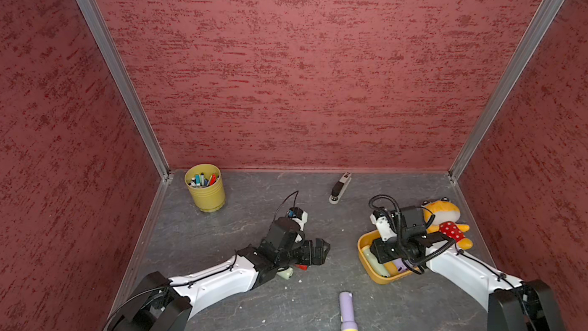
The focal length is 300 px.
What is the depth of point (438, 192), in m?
1.18
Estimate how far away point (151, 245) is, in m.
1.02
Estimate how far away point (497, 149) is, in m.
1.02
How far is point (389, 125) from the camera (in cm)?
109.3
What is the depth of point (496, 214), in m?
1.02
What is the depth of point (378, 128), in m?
1.10
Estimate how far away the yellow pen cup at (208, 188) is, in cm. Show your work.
Real size ≈ 17.3 cm
Edges: (198, 164), (218, 211)
Size in the image = √((218 − 198)² + (211 − 164)²) = 51 px
Depth = focal length × real size / size in the image = 300 × 17.3 / 51 = 101.8 cm
